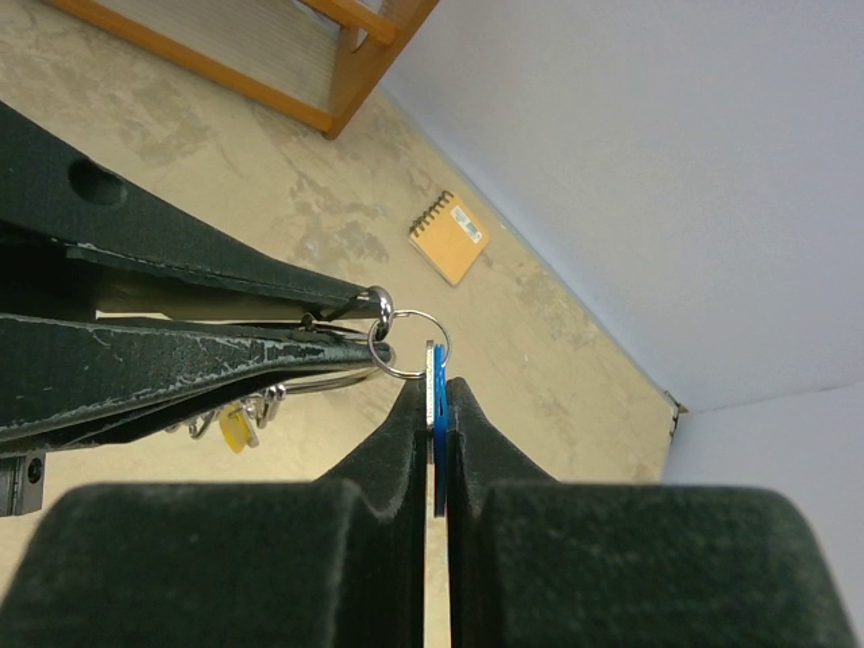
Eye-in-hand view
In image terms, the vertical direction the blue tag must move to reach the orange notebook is up.
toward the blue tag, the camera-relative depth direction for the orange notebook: closer
